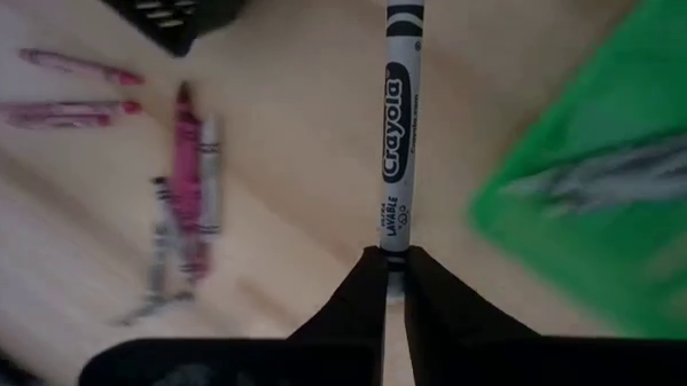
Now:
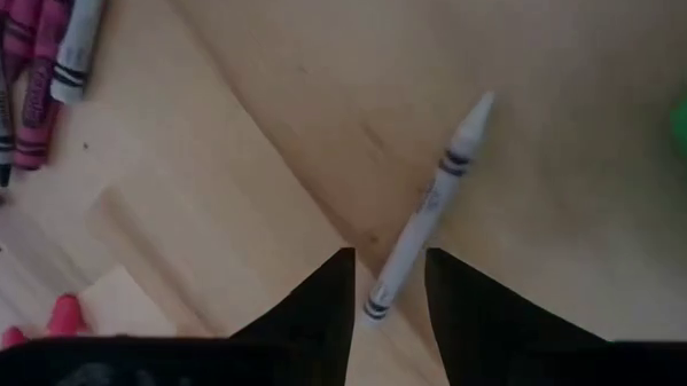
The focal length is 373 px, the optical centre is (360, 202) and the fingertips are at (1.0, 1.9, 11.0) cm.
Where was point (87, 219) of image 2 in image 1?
[235, 295]
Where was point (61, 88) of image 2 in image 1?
[206, 236]
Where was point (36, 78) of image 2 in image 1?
[196, 235]
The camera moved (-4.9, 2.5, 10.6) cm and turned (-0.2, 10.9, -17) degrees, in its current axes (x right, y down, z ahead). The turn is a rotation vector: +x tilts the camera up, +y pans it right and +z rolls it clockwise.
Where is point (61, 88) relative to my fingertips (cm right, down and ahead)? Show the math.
Match in image 1: (206, 236)
Lens distortion: small
Corrected for the turn = (206, 236) rotated by (0.2, -10.9, 17) degrees = (112, 176)
Shift in y = 176 - 88 = 88 px
Pixels from centre = 176 - 202 = -26 px
Depth = (focal length × move down - pixels from centre × move ahead) / shift = (373 × 2.5 - (-26) × 10.6) / 88 = (932.5 - (-275.6)) / 88 = 1208.1 / 88 = 13.7 cm
Right of the camera ≈ -11.1 cm
Down from the camera ≈ -4.3 cm
From the fingertips = (right, down, depth) - fingertips = (-11.1, -4.3, 13.7) - (1.0, 1.9, 11.0) = (-12.1, -6.2, 2.7) cm
Between the fingers? no
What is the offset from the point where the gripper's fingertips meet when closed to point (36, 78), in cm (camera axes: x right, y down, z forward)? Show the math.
Match in image 1: (196, 235)
Lens distortion: small
Corrected for the turn = (196, 235) rotated by (0.2, -10.9, 17) degrees = (101, 171)
Shift in y = 171 - 78 = 93 px
Pixels from centre = 171 - 202 = -31 px
Depth = (focal length × move down - pixels from centre × move ahead) / shift = (373 × 2.5 - (-31) × 10.6) / 93 = (932.5 - (-328.6)) / 93 = 1261.1 / 93 = 13.6 cm
Right of the camera ≈ -12.0 cm
Down from the camera ≈ -4.6 cm
From the fingertips = (right, down, depth) - fingertips = (-12.0, -4.6, 13.6) - (1.0, 1.9, 11.0) = (-13.0, -6.5, 2.6) cm
Between the fingers? no
